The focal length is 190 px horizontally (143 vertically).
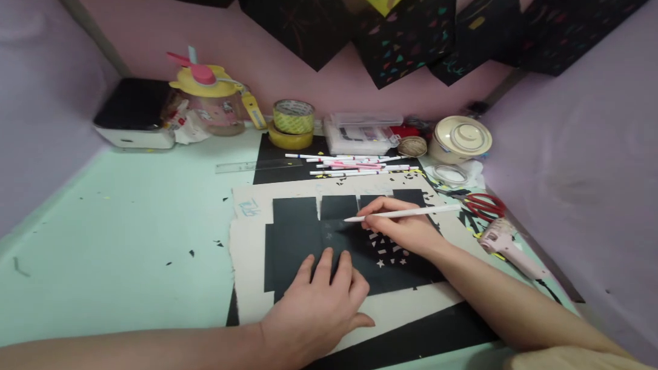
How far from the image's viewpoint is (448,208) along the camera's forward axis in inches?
8.29

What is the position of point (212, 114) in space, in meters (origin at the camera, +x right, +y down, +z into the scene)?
(-0.215, -0.172, 0.381)

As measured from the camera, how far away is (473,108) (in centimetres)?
47.1

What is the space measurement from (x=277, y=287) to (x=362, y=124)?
42.7cm

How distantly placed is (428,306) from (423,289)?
0.085 ft

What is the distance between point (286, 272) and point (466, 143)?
47.6 cm

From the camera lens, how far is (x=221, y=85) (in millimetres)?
339

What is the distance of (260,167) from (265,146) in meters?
0.08

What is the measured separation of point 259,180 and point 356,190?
0.602 feet

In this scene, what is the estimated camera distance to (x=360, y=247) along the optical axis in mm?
291

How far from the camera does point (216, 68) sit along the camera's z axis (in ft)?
1.12

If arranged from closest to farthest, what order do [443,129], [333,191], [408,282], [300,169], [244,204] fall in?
[408,282], [244,204], [333,191], [300,169], [443,129]

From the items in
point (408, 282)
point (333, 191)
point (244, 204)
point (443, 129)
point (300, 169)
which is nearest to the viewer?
point (408, 282)

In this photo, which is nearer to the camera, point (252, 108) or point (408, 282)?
point (408, 282)

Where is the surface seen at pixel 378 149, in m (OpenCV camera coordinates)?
(0.114, -0.108, 0.445)

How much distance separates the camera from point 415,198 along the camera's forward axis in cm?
36.6

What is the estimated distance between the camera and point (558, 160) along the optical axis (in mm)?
331

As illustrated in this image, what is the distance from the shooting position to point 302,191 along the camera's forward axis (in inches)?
13.85

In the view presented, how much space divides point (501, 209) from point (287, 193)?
0.46 metres

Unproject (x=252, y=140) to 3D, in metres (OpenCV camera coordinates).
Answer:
(-0.166, -0.129, 0.439)

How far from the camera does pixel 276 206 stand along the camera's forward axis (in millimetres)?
317

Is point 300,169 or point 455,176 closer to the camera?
point 300,169

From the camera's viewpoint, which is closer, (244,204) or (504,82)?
(244,204)
